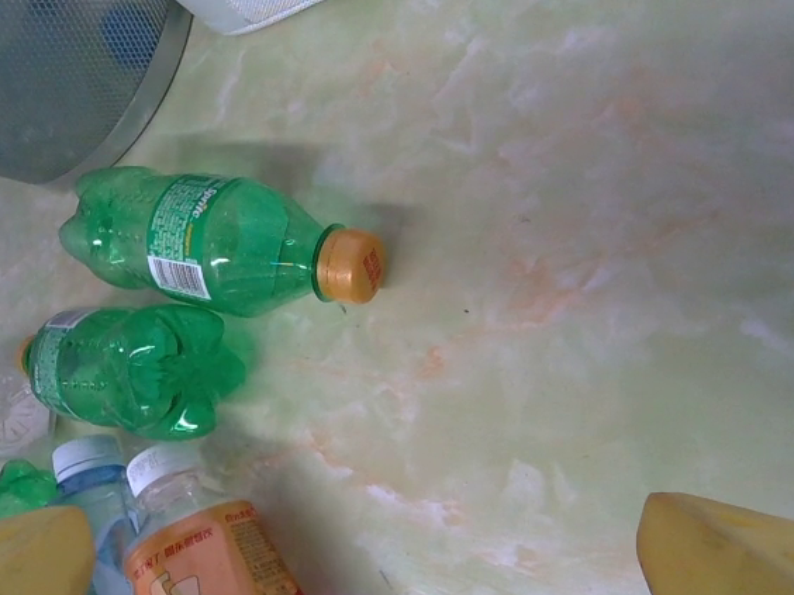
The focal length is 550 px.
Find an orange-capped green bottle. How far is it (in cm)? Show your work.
Position in the image: (225, 245)
Edges: (207, 307), (240, 178)
Size in pixels = √((240 − 207)² + (307 − 178)²) = 133 px
Real size ≈ 5.6 cm
Depth = focal length × real size / size in pixels = 550 × 5.6 / 133 = 23.2 cm
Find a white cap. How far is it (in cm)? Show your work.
Position in the image: (159, 460)
Edges: (129, 478), (193, 447)
Size in pixels = √((193 − 129)² + (478 − 447)²) = 71 px
Real size ≈ 3.0 cm
Depth = focal length × real size / size in pixels = 550 × 3.0 / 71 = 23.2 cm
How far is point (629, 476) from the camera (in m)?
0.177
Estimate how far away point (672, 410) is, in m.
0.174
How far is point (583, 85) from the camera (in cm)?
20.5
